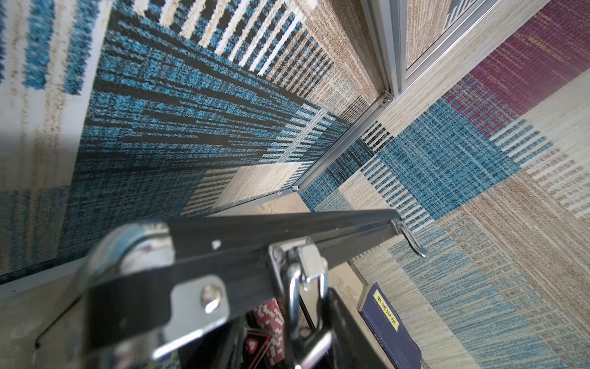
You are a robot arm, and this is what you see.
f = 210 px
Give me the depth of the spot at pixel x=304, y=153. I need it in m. approx. 0.482 m
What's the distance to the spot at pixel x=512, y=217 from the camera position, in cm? approx. 44.9 cm
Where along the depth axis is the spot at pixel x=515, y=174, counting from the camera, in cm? approx. 44.0 cm
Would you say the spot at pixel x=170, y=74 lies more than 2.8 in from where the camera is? yep
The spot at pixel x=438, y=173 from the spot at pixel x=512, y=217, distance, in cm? approx. 16.0 cm
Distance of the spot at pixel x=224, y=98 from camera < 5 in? nope
